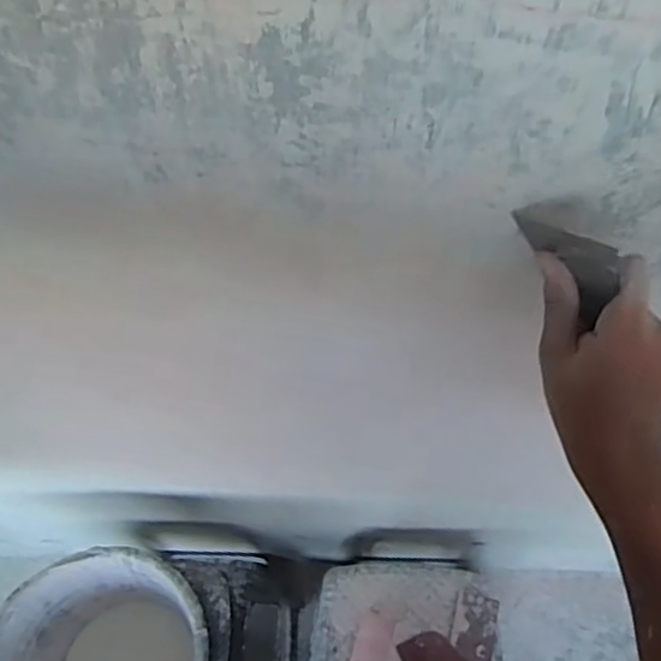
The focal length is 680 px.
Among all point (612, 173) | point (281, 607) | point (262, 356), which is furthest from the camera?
point (281, 607)

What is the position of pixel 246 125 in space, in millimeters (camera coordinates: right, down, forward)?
(-41, -100, 339)

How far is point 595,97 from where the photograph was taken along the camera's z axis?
0.308 metres

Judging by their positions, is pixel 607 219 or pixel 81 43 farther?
pixel 607 219

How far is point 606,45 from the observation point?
283mm

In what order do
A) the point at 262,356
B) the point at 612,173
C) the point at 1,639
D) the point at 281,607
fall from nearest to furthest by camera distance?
the point at 612,173
the point at 262,356
the point at 1,639
the point at 281,607

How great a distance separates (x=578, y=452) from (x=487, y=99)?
21.0cm

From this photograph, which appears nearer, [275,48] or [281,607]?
[275,48]

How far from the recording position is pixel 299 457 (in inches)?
36.36

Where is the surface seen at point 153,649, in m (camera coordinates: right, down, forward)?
(-0.290, 0.524, 1.115)

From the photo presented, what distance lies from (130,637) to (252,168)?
973mm

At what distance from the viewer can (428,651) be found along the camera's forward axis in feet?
3.289

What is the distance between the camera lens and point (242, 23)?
287 millimetres

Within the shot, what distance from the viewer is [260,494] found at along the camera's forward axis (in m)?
0.987

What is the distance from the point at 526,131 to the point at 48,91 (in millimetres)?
227

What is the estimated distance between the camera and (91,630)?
3.476 ft

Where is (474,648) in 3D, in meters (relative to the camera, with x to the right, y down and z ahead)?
(0.220, 0.487, 1.024)

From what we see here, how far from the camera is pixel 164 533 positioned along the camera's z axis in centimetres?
147.3

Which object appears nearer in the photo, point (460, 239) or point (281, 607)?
point (460, 239)

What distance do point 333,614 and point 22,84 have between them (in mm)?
951

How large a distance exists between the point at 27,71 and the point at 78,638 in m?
0.974

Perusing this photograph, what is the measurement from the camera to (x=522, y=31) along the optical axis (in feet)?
0.918

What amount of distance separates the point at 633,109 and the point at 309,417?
24.44 inches
